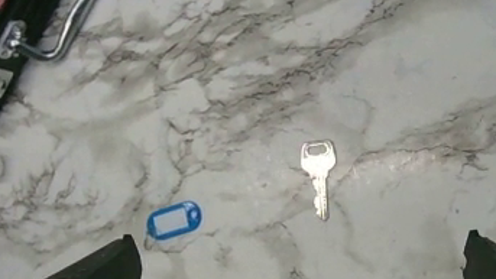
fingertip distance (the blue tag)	0.293 meters
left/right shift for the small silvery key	Right by 0.003 meters
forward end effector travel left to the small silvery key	0.176 meters
